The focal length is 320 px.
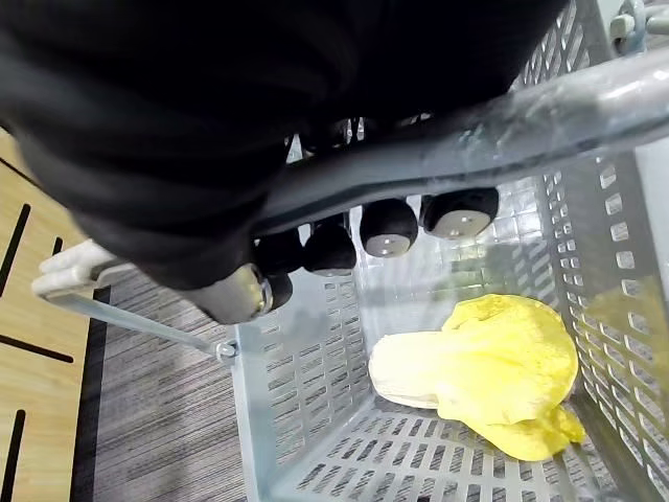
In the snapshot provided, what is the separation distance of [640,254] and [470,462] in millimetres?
174

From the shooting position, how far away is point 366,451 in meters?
0.26

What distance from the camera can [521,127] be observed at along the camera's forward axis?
60mm

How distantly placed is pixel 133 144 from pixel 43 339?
3.255 feet

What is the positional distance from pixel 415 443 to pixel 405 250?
0.698 ft

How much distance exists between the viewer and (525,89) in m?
0.06

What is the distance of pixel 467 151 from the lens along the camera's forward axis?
0.06 meters

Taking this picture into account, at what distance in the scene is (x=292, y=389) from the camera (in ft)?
0.83

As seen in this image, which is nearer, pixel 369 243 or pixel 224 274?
pixel 224 274

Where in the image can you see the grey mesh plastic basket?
[303,366]

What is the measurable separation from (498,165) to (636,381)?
0.535 ft

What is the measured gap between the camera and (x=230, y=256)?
2.88 inches

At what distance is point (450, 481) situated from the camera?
208 mm

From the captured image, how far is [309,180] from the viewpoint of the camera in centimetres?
7.3

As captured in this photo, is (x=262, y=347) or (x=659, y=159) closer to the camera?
(x=659, y=159)

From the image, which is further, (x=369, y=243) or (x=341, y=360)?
(x=341, y=360)

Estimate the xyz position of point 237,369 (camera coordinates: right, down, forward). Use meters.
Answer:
(-0.060, 0.073, 0.216)

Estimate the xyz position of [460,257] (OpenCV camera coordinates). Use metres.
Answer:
(0.137, -0.006, 0.322)
